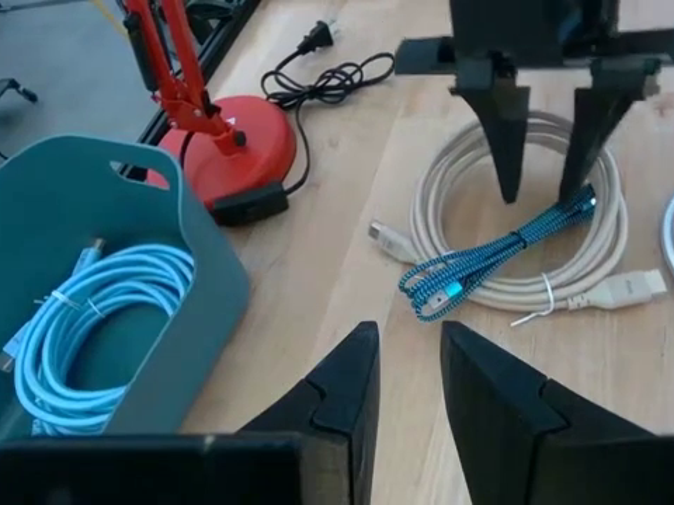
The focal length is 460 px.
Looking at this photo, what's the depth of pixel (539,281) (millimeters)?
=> 279 millimeters
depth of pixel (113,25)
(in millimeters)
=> 2974 millimeters
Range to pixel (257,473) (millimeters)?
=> 36 millimeters
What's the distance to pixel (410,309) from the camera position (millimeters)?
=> 312 millimeters
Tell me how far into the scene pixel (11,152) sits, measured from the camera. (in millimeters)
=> 2538 millimeters
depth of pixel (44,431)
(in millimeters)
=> 344 millimeters
